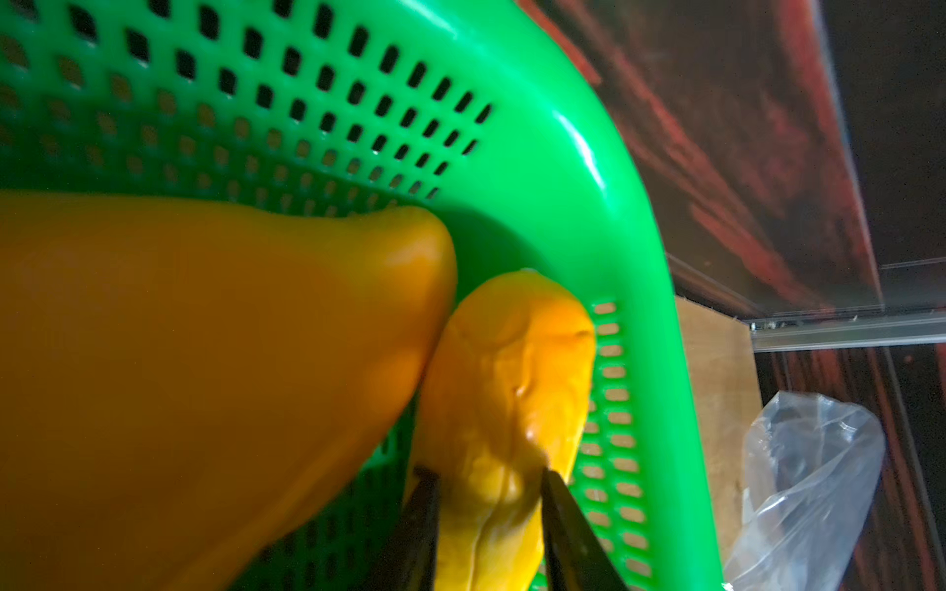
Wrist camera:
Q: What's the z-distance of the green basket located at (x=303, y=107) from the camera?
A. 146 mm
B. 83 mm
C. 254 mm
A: B
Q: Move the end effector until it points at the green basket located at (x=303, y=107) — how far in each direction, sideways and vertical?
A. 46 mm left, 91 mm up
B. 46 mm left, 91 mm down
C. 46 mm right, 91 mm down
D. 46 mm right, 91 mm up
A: A
